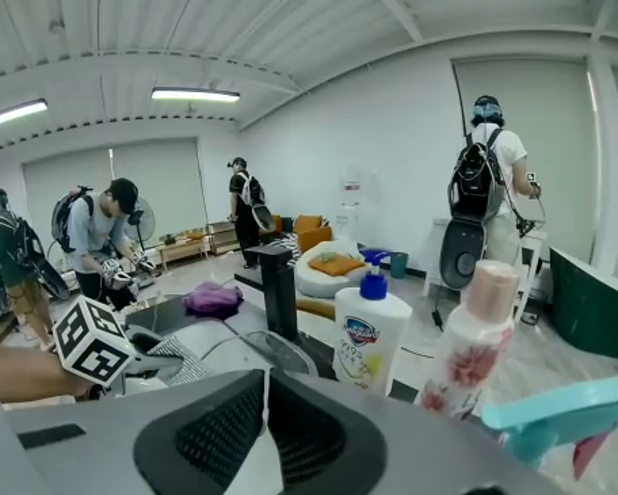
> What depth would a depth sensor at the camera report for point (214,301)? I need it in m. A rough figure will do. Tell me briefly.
In camera coordinates, point (214,301) has a depth of 0.5 m.
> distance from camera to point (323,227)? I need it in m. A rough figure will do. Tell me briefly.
Along the camera's viewing axis, point (323,227) is 3.2 m out.
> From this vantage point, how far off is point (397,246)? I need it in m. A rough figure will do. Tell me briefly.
In camera coordinates, point (397,246) has a depth of 2.6 m.
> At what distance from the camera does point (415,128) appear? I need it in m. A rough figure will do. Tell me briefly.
The camera is separated from point (415,128) by 2.2 m.
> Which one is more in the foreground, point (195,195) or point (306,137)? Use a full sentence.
Of point (195,195) and point (306,137), the one in front from the camera's view is point (306,137).
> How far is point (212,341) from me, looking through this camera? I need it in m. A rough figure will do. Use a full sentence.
The distance between the camera and point (212,341) comes out to 0.4 m.
